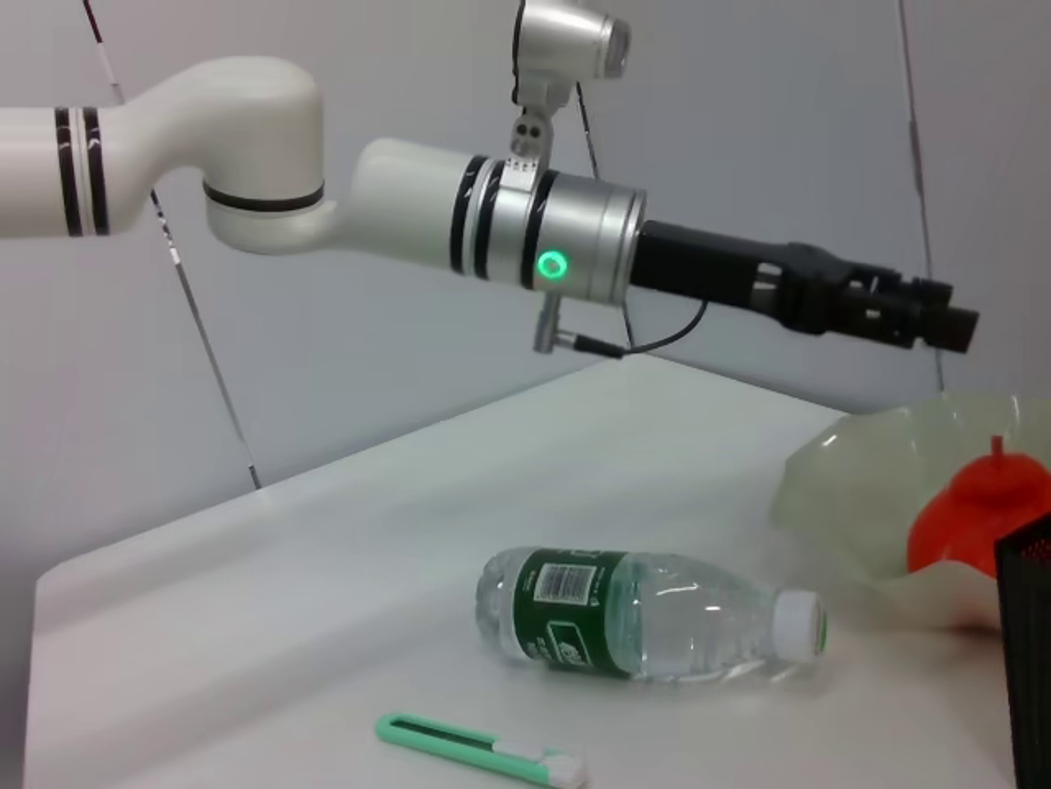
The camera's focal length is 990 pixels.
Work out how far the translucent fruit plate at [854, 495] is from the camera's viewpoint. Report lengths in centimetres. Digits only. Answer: 58.1
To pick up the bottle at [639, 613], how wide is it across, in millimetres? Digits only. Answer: 61
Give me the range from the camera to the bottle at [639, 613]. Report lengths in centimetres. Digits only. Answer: 48.5
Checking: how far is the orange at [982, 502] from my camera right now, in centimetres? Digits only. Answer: 47.9
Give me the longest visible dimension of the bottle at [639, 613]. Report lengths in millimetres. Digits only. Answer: 183
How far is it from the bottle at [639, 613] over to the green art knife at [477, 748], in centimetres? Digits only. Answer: 10.0
